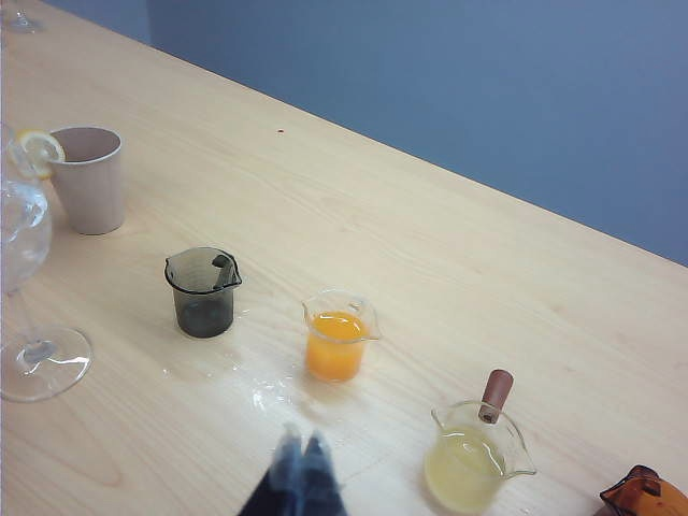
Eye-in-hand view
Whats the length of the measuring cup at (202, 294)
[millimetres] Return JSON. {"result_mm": 81}
